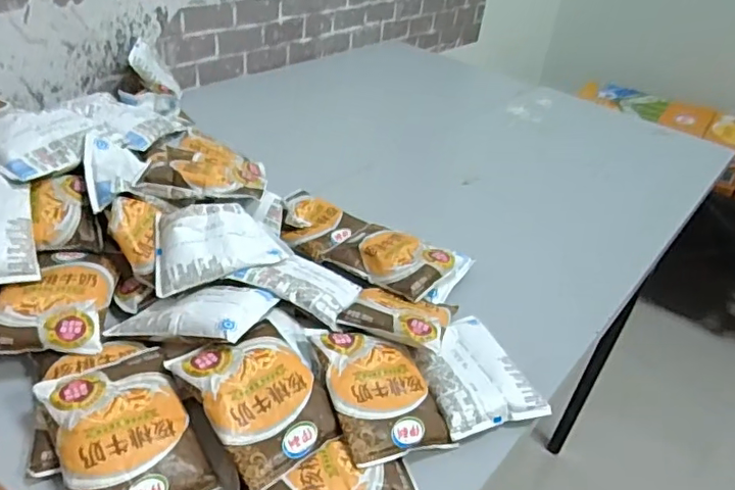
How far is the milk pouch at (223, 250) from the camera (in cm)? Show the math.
Opposite edges: (155, 290), (290, 249)
Physical size ~ 13.6 cm
Size in the image = sqrt((290 - 155)**2 + (290 - 249)**2) = 141 px
Focal length ~ 570 px
Distance = focal length * physical size / size in the image = 570 * 13.6 / 141 = 55.0 cm
